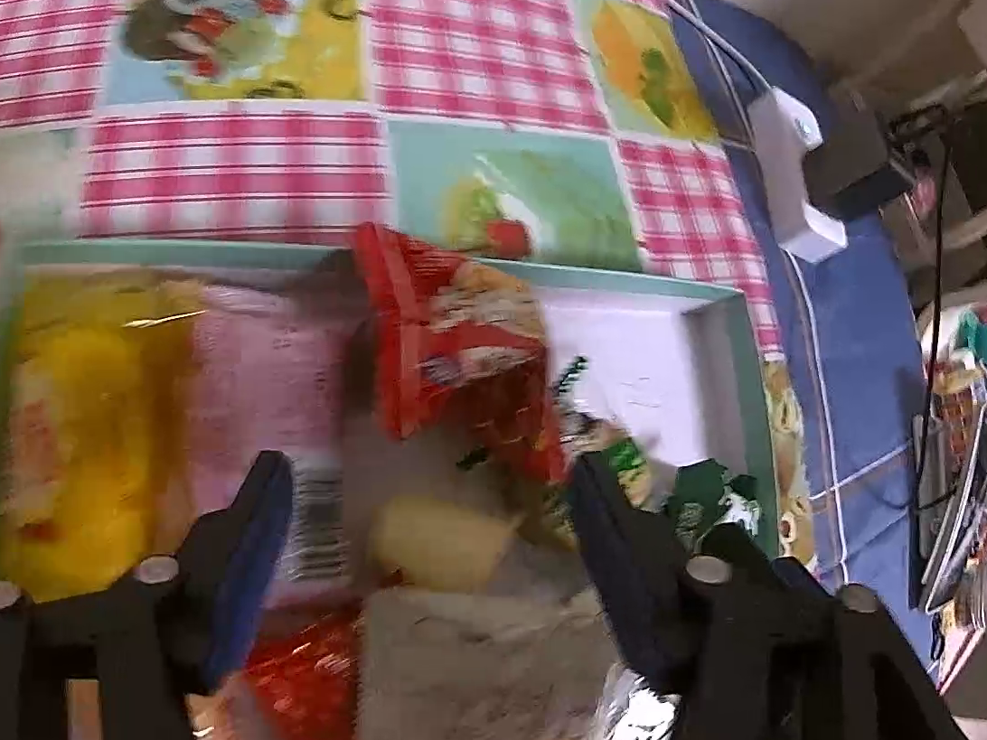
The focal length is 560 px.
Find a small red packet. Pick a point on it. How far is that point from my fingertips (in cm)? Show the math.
Where the fingertips would meet: pixel (425, 464), depth ~ 13.1 cm
Small red packet: pixel (462, 329), depth ~ 14.7 cm
Forward = object depth - fingertip depth = 14.7 - 13.1 = 1.6 cm
Right of the fingertips ~ 1.0 cm
Down from the fingertips ~ -3.2 cm
Distance = sqrt(forward**2 + right**2 + down**2) = sqrt(1.6**2 + 1.0**2 + (-3.2)**2) = 3.7 cm
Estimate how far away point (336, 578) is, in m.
0.140
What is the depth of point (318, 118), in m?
0.216
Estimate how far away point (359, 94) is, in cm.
22.5
